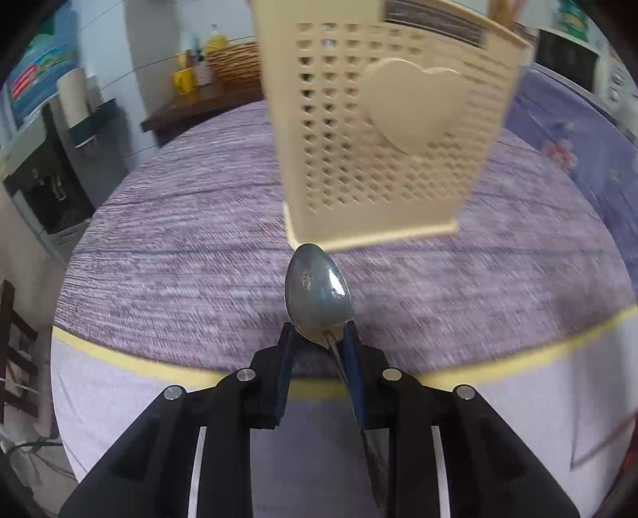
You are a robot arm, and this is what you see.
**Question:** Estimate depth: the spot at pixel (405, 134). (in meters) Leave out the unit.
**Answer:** 0.099

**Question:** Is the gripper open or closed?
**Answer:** The gripper is mostly closed, with its jaws together around the spoon.

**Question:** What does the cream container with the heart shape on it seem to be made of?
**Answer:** It seems to be made of plastic.

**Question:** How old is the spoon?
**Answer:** I can't tell the spoon's age from the photo.

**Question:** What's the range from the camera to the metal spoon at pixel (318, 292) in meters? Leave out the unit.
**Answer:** 0.117

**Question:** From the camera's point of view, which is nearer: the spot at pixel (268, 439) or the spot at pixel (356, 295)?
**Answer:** spot at pixel (268, 439)

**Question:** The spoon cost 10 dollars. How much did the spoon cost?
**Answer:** The spoon cost 10 dollars.

